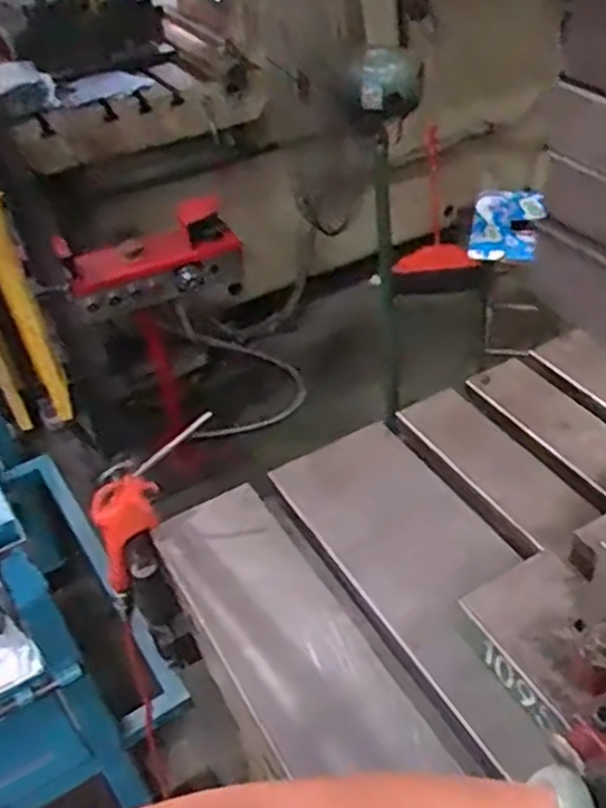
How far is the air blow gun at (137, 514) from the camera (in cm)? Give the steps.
Edges: (206, 412), (118, 598)
Actual span ≈ 20.3 cm
Apparent span = sqrt((206 - 118)^2 + (598 - 412)^2) = 206 px
Focal length ≈ 790 px
Depth = focal length * actual span / apparent span = 790 * 20.3 / 206 = 77.8 cm
